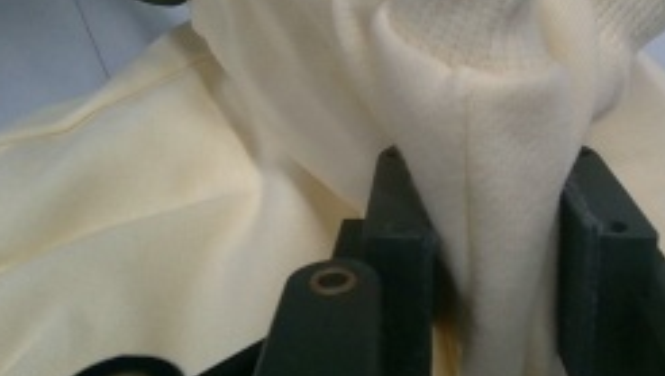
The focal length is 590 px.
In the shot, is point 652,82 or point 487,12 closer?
point 487,12

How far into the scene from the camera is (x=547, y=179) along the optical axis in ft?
0.24

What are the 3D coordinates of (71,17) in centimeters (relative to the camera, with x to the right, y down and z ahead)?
(-9.1, -6.1, 22.1)

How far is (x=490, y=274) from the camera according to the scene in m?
0.08

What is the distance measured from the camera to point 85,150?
17.4 cm

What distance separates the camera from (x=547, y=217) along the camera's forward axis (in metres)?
0.08

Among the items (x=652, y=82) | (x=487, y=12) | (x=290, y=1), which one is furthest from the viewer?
(x=652, y=82)

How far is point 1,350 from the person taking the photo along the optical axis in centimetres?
14.9

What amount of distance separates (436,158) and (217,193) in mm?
92

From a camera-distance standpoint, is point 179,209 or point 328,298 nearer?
point 328,298

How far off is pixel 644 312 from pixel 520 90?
0.03 m

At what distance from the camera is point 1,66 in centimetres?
21.5

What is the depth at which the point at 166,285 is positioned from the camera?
14.5cm

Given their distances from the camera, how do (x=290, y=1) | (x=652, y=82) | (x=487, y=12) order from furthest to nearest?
(x=652, y=82)
(x=290, y=1)
(x=487, y=12)

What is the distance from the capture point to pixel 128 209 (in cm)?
16.6

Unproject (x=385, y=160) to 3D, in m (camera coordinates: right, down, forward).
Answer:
(0.009, -0.004, 0.095)

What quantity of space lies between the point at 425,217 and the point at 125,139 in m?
0.12

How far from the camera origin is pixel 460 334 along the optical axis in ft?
0.28

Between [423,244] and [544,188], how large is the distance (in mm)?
18

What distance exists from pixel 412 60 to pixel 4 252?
0.14 metres

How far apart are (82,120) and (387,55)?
0.14 m

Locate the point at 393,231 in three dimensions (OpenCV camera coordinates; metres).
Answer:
(0.008, 0.006, 0.076)

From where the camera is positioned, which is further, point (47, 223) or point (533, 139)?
point (47, 223)
